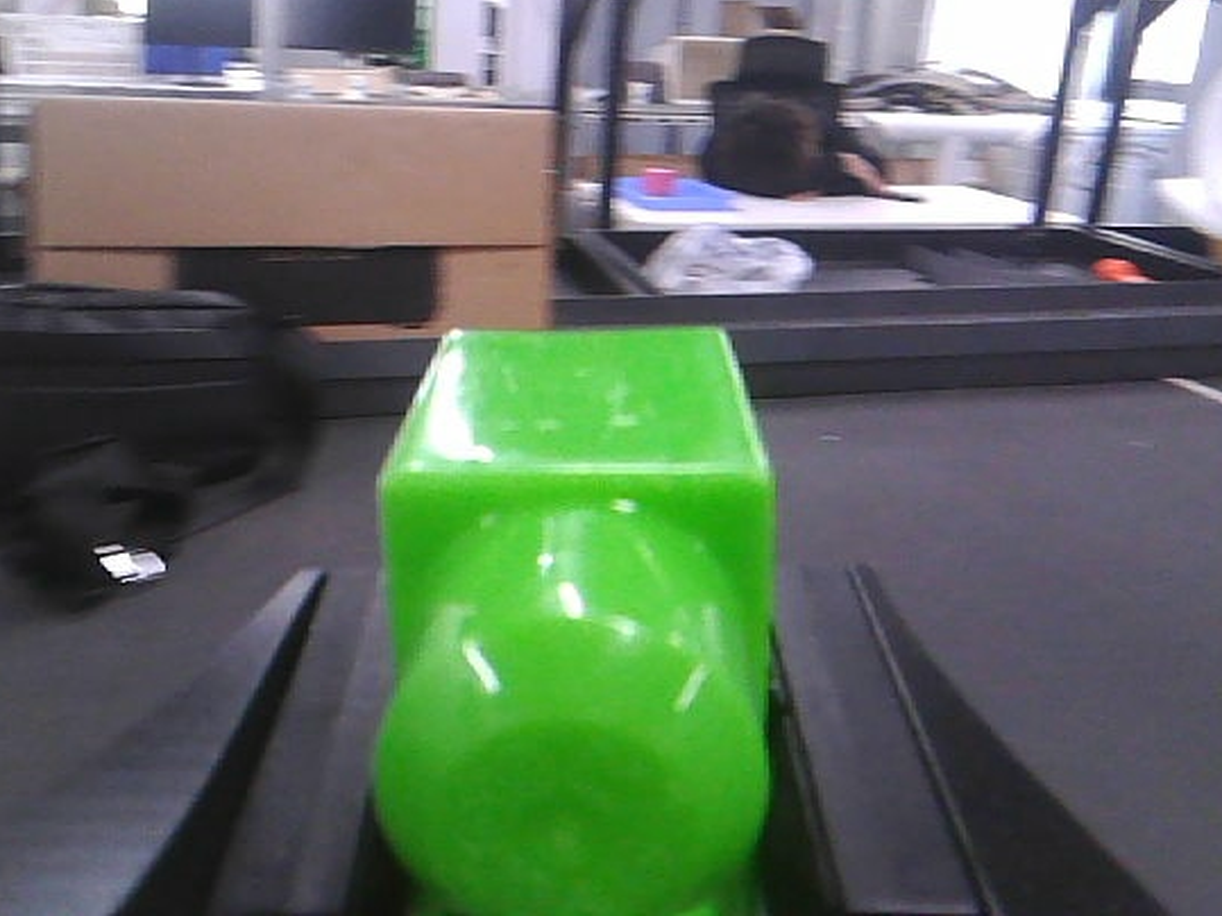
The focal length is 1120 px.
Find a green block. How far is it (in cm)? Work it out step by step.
Location: (574, 579)
Endpoints: (391, 622), (771, 622)
Apparent size = 771 - 391 = 380 px
Real size ≈ 3.1 cm
Depth = focal length · real size / apparent size = 1120 · 3.1 / 380 = 9.1 cm
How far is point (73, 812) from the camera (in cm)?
7.7
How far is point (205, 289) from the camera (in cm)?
96.4
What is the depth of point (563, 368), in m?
0.109
